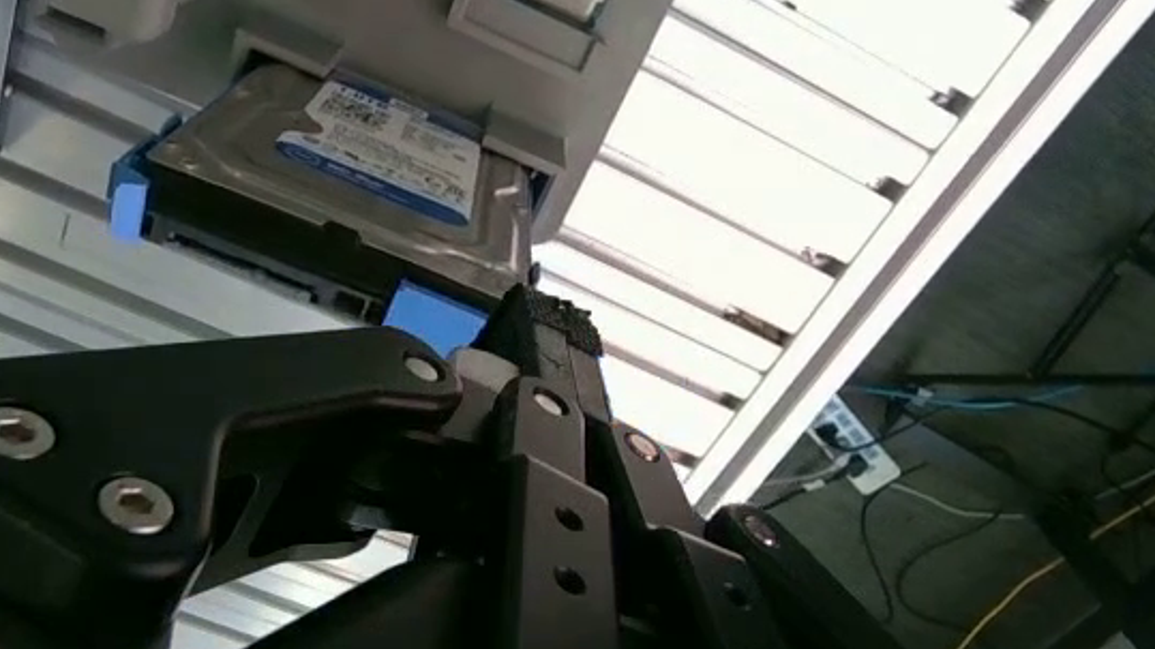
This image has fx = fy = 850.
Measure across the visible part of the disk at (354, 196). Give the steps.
True span ≈ 10.1 cm
Edges: (178, 129), (528, 262)
Apparent span = sqrt((528 - 178)^2 + (262 - 129)^2) = 374 px
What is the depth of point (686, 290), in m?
0.388
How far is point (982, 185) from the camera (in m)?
0.352
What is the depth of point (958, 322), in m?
1.282
